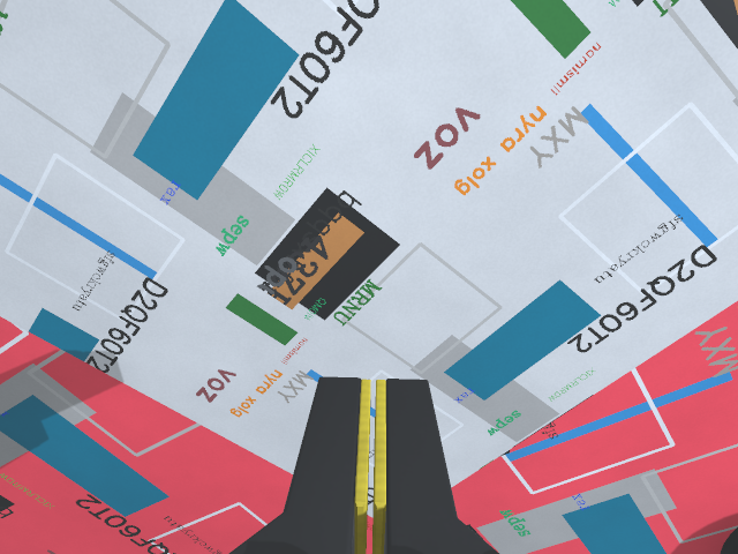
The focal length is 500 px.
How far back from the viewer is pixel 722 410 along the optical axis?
0.618 feet

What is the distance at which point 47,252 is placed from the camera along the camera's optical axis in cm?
16.3

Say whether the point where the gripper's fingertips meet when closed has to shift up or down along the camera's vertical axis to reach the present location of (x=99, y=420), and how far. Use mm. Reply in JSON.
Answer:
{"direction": "down", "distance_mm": 34}

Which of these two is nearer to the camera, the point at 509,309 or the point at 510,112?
the point at 510,112

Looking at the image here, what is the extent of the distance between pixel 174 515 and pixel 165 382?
0.086 meters

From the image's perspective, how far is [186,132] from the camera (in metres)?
0.141

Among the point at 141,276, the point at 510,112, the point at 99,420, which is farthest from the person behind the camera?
the point at 99,420

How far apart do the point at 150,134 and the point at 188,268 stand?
44 mm

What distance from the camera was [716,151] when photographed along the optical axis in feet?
0.452

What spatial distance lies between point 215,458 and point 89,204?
0.388ft

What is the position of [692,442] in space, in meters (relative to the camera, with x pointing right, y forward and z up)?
(0.128, 0.198, -0.065)

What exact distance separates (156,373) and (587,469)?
0.582 feet

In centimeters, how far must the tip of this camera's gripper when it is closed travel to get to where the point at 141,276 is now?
10.8

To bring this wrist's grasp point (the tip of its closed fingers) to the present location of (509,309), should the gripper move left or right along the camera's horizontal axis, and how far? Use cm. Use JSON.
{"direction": "right", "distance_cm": 4.6}

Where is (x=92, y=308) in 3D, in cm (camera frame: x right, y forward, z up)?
(-9.6, 17.5, -1.1)

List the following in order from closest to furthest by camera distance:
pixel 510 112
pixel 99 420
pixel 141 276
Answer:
1. pixel 510 112
2. pixel 141 276
3. pixel 99 420

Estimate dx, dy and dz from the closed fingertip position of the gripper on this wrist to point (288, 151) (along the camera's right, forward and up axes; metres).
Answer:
(-0.023, 0.048, 0.060)

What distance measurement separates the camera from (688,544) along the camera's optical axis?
23.3cm

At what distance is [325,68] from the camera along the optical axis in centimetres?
13.1

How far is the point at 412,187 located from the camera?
5.78 inches

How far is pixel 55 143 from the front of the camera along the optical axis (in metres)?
0.144

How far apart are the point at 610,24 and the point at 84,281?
173 millimetres

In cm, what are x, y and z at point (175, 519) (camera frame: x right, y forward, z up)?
(-9.2, 23.9, -11.6)

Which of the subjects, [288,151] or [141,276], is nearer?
[288,151]

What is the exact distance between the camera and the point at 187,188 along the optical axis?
15.0 cm
